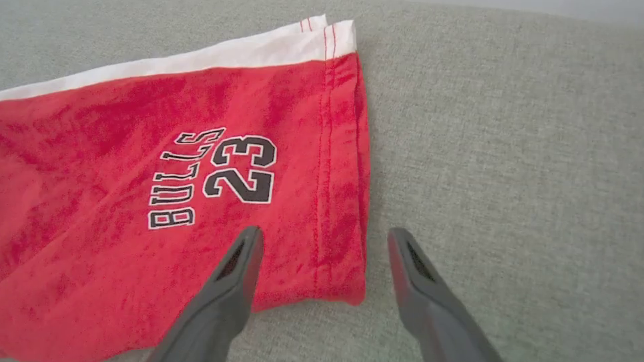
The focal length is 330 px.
Of the spot at (578,309) and the spot at (513,177), the more distant from the viewpoint is the spot at (513,177).
The distance from the camera to the spot at (502,43) is 199 mm.
In terms of distance to the camera, between the spot at (639,37) and the spot at (49,247) the larger belongs to the spot at (639,37).
